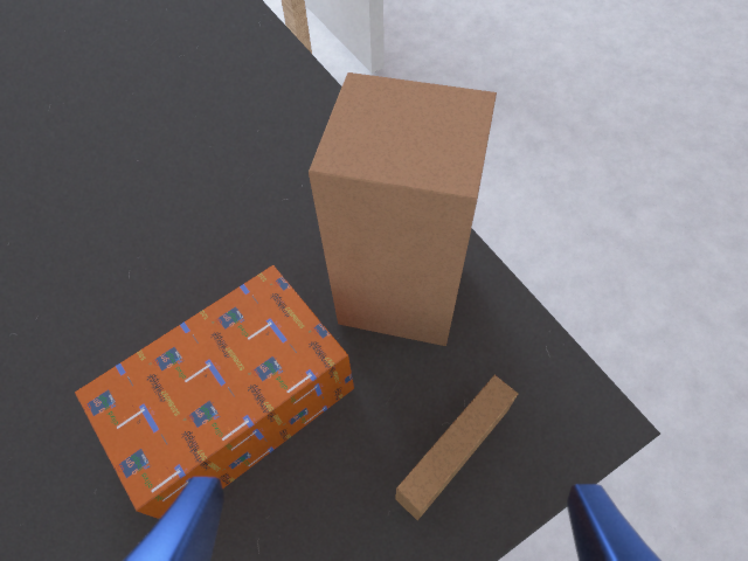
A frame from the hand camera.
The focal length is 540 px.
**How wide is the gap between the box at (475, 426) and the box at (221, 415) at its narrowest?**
0.09 m

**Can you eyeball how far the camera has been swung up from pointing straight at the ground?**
31 degrees

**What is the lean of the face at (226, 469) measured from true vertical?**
0 degrees

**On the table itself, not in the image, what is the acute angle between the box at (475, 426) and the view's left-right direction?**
47 degrees

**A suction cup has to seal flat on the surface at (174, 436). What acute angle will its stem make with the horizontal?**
90 degrees

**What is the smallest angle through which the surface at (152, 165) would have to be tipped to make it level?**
0 degrees

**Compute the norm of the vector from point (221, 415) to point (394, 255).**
0.16 m

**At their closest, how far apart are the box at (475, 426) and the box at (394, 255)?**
0.05 m

